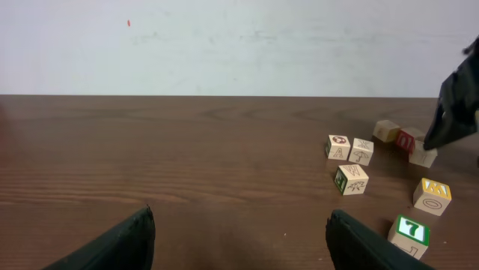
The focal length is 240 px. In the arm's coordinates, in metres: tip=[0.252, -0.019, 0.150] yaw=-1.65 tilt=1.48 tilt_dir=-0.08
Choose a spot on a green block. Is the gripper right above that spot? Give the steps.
Green block: pixel (409, 232)
Going straight down, the gripper lands: below the image
Gap right in the image ≈ 0.180 m
Gap up in the image ≈ 0.097 m
Image right, in the arm's axes = (cos(yaw), sin(yaw)) = (cos(-1.65), sin(-1.65)) = (-0.079, -0.997)
Image up, in the arm's axes = (-sin(yaw), cos(yaw)) = (0.997, -0.079)
Move = gap right · image right + gap up · image up = 0.180 · (-0.079, -0.997) + 0.097 · (0.997, -0.079) = (0.082, -0.187) m
Target = tip + move = (0.252, -0.019) + (0.082, -0.187) = (0.334, -0.206) m
Length of the move = √(0.082² + (-0.187)²) = 0.204 m
Lined up (within 0.02 m)? 0.204 ≥ 0.02, so no
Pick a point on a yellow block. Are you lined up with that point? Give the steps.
Yellow block: pixel (432, 196)
Going straight down, the gripper lands: below the image
Gap right in the image ≈ 0.244 m
Gap up in the image ≈ 0.153 m
Image right, in the arm's axes = (cos(yaw), sin(yaw)) = (cos(-1.65), sin(-1.65)) = (-0.079, -0.997)
Image up, in the arm's axes = (-sin(yaw), cos(yaw)) = (0.997, -0.079)
Move = gap right · image right + gap up · image up = 0.244 · (-0.079, -0.997) + 0.153 · (0.997, -0.079) = (0.133, -0.255) m
Target = tip + move = (0.252, -0.019) + (0.133, -0.255) = (0.385, -0.274) m
Length of the move = √(0.133² + (-0.255)²) = 0.288 m
Lined up (within 0.02 m)? 0.288 ≥ 0.02, so no
